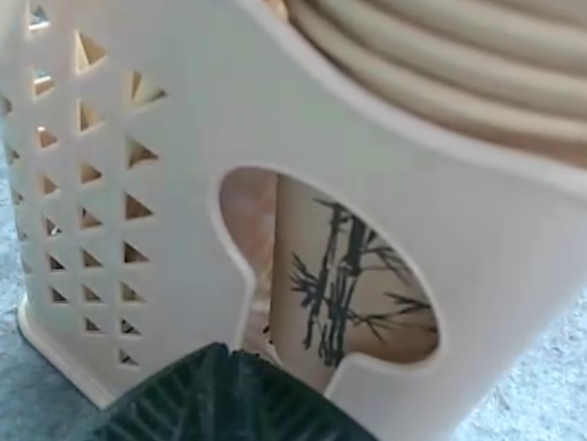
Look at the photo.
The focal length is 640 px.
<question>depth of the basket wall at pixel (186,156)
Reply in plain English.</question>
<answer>11.9cm.</answer>
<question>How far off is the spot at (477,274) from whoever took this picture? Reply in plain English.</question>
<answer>That's 9.2cm.</answer>
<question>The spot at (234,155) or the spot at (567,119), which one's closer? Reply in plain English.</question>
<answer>I'd say the spot at (567,119).</answer>
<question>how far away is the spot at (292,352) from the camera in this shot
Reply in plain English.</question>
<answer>The spot at (292,352) sits about 14.1cm away.</answer>
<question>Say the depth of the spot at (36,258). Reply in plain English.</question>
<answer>It's roughly 18.7cm from the lens.</answer>
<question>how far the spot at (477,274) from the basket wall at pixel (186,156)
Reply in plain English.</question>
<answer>Best guess: 5.7cm.</answer>
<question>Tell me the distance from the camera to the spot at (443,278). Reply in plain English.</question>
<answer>The spot at (443,278) sits about 9.5cm away.</answer>
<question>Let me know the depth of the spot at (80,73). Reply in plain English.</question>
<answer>12.6cm.</answer>
